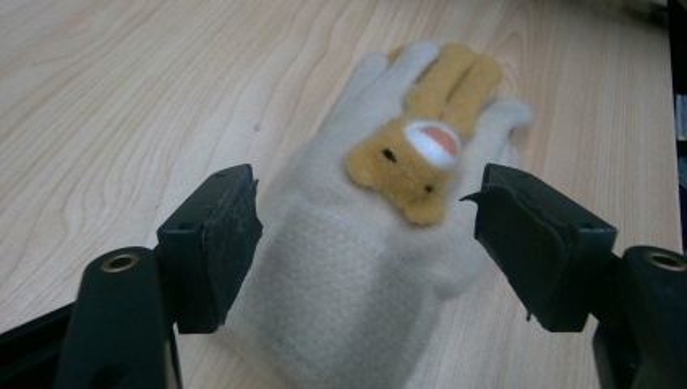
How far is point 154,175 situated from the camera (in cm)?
16.6

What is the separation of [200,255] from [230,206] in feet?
0.05

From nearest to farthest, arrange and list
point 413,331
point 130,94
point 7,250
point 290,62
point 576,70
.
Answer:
1. point 413,331
2. point 7,250
3. point 130,94
4. point 290,62
5. point 576,70

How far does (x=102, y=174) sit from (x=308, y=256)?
11.5 cm

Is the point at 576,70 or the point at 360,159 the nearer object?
the point at 360,159

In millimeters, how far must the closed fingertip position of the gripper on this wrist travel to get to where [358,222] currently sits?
13

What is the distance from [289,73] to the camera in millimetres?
207

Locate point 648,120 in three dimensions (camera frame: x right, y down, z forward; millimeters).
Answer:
(204, -50, 233)

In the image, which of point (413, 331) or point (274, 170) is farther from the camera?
point (274, 170)

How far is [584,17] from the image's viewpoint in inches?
10.96

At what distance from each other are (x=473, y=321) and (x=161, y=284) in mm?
135

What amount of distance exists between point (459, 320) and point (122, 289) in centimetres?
13.6

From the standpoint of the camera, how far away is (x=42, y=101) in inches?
6.91

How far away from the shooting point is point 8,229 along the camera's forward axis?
146mm

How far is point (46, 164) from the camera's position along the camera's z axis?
0.16 m

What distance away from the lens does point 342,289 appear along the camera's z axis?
0.11 metres

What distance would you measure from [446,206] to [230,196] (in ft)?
0.27

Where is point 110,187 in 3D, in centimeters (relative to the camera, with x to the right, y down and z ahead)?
(-10.7, -0.3, 16.0)

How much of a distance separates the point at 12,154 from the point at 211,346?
12.9 cm

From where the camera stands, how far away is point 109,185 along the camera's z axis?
0.526 ft

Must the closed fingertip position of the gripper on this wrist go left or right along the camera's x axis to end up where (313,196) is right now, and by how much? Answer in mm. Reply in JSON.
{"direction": "left", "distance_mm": 21}

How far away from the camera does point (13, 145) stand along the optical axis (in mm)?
163

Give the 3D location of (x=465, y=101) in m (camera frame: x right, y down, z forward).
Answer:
(0.062, -0.048, 0.180)

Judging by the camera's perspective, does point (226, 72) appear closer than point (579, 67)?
Yes

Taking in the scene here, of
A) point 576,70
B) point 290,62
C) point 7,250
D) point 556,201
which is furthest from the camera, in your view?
point 576,70

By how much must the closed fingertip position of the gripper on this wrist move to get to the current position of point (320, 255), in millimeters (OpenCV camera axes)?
(-18, 18, 3)

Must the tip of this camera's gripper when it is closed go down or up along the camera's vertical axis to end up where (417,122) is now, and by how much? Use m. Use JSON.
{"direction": "up", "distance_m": 0.028}
